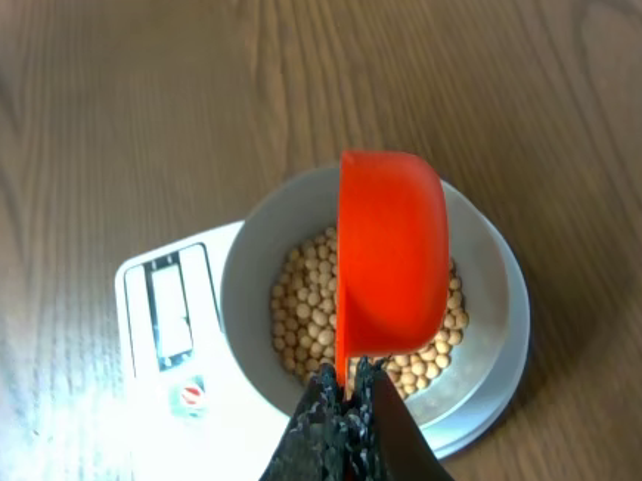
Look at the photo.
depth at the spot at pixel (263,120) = 34 centimeters.
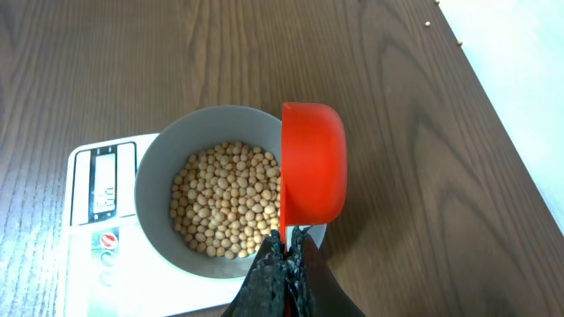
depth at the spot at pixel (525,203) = 30 centimeters.
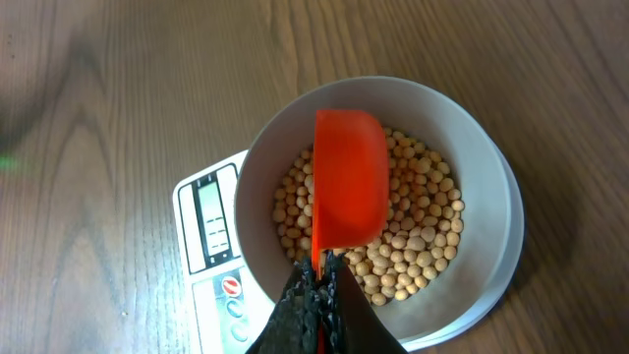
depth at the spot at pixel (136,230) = 27 centimeters.
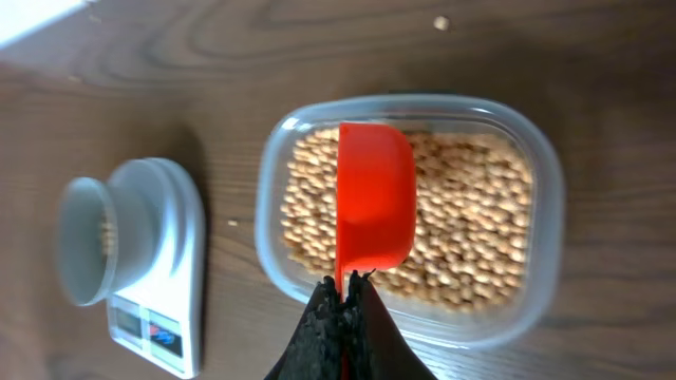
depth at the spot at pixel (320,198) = 21 centimeters.
